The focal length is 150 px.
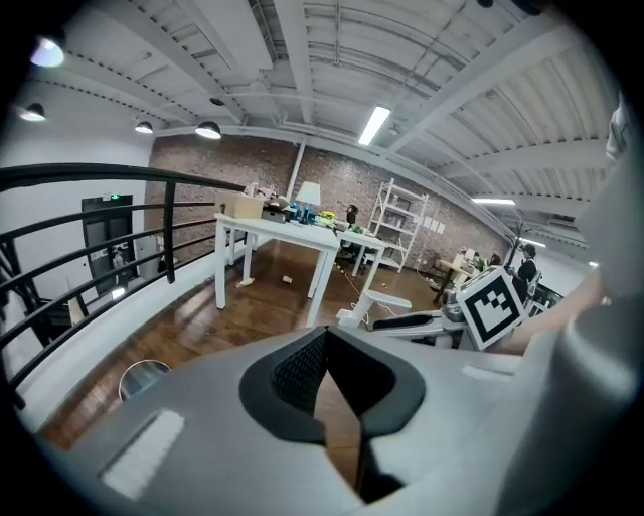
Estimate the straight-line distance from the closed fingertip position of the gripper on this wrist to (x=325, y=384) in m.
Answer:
1.050

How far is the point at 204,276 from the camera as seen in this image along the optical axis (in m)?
1.333

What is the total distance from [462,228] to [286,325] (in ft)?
18.747

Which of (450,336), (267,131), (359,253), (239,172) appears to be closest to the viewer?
(450,336)

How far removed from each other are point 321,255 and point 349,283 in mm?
958

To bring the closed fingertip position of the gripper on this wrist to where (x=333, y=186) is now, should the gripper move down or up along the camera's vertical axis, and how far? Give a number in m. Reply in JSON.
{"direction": "up", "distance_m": 1.729}

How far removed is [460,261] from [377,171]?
9.147 feet

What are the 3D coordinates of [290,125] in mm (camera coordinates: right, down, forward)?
(-724, -2903, 2788)

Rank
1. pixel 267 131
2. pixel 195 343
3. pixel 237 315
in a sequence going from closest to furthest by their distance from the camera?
pixel 195 343 → pixel 237 315 → pixel 267 131

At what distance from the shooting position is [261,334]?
996mm

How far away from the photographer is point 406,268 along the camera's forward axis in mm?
4168

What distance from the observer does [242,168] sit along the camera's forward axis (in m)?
3.398

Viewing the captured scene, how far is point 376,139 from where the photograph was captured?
303.3 cm

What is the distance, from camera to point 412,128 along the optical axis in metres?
1.816

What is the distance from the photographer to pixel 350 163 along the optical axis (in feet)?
11.251

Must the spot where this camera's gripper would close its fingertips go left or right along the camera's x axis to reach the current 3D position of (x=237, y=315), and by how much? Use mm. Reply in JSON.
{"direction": "left", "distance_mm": 687}

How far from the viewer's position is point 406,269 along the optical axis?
4068 mm

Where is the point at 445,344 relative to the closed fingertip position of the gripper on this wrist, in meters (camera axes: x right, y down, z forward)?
(0.135, 0.051, 0.024)

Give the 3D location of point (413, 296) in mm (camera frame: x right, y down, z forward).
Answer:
(1593, 745, 2407)

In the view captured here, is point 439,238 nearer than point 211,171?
No

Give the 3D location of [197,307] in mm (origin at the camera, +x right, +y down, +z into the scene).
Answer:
(-1004, 430, 990)

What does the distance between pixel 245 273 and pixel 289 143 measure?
3.457 m

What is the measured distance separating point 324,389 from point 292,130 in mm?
4546

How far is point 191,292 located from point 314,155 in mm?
3714

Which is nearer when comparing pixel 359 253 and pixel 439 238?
pixel 359 253

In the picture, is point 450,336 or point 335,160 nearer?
point 450,336

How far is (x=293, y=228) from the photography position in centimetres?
104.5
